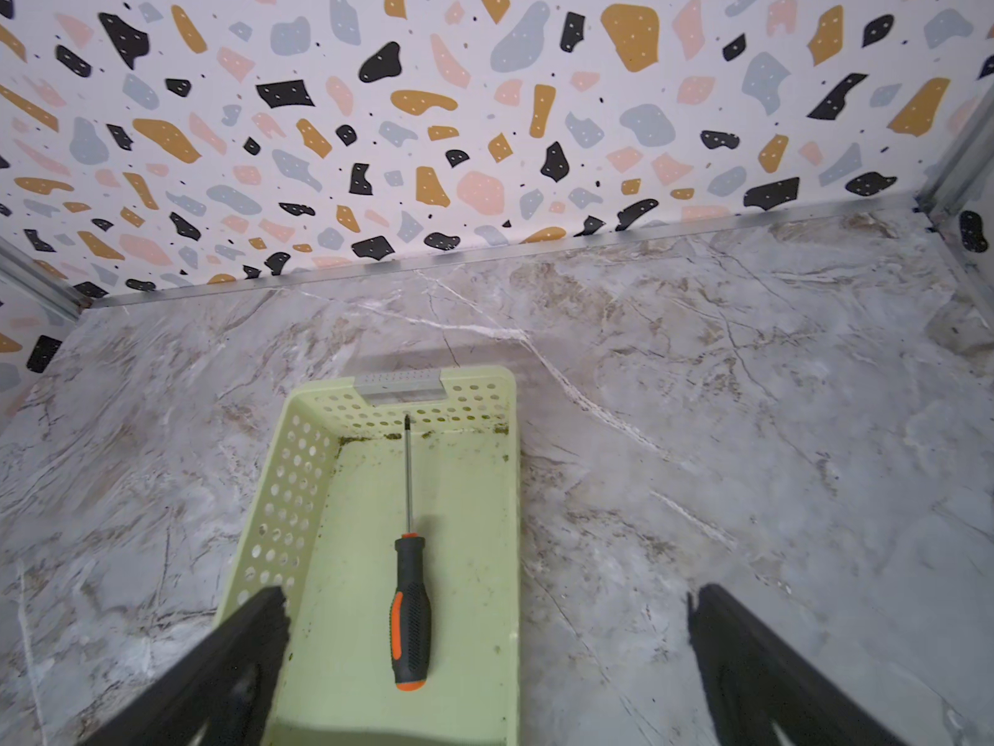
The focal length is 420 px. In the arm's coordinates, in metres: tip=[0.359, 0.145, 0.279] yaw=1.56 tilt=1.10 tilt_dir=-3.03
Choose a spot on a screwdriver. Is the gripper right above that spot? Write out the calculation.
Screwdriver: at (410, 602)
Going straight down, the gripper lands at: (568, 659)
Error right in the image ~ -0.111 m
Error up in the image ~ 0.035 m
Image right, in the arm's axes = (cos(yaw), sin(yaw)) = (cos(1.56), sin(1.56)) = (0.011, 1.000)
Image up, in the arm's axes = (-sin(yaw), cos(yaw)) = (-1.000, 0.011)
Move = error right * image right + error up * image up = -0.111 * (0.011, 1.000) + 0.035 * (-1.000, 0.011) = (-0.036, -0.111) m
Target = tip + move = (0.359, 0.145) + (-0.036, -0.111) = (0.323, 0.034) m
Distance to move = sqrt((-0.036)**2 + (-0.111)**2) = 0.117 m
Lined up (within 0.02 m)? 0.117 >= 0.02, so no
